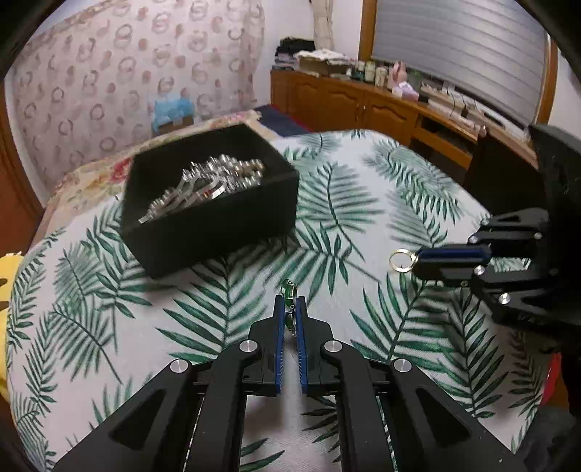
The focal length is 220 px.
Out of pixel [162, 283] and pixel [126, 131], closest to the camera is pixel [162, 283].
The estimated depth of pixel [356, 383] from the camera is 0.060 m.
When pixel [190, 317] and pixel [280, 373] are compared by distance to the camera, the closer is pixel [280, 373].
